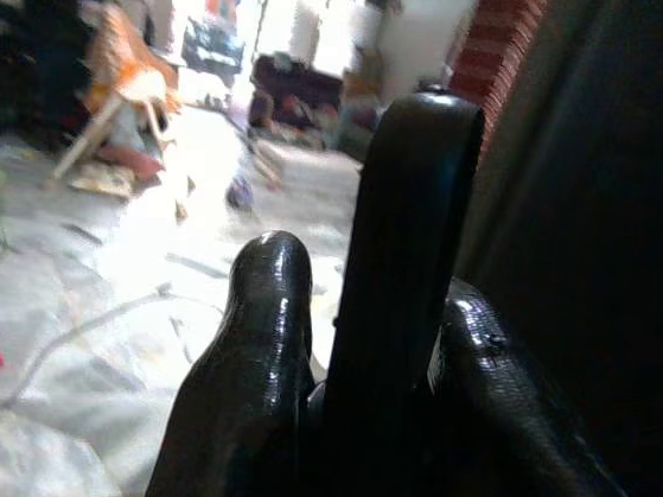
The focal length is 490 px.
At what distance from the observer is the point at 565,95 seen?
3.308 feet

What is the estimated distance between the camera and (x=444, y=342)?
0.071 meters

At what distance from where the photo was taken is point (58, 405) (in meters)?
1.158

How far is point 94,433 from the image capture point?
111.6cm

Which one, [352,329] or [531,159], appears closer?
[352,329]

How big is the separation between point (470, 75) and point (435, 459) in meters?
1.102

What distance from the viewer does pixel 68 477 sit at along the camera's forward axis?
1.002m

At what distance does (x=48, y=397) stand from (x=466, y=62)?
1256mm

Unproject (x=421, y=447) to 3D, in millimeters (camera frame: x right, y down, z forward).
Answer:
(13, 28, 68)

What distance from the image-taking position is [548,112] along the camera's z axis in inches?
39.32

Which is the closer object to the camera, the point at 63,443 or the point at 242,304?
the point at 242,304

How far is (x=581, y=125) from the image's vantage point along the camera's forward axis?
94.2 cm

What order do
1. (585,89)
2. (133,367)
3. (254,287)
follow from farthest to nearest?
(133,367) → (585,89) → (254,287)

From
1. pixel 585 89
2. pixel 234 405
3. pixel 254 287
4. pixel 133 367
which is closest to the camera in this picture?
pixel 234 405

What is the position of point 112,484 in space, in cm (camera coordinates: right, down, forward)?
(-46.7, 50.3, 101.8)

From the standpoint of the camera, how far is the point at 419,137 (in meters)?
0.062

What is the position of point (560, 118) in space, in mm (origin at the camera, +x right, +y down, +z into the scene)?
(448, -256, 961)

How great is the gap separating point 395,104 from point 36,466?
1222 mm

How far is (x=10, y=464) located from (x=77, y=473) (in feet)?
0.436

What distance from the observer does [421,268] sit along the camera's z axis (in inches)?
2.43

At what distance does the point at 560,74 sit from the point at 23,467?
4.561 ft

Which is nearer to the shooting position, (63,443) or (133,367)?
(63,443)

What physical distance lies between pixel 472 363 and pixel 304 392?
0.023 metres
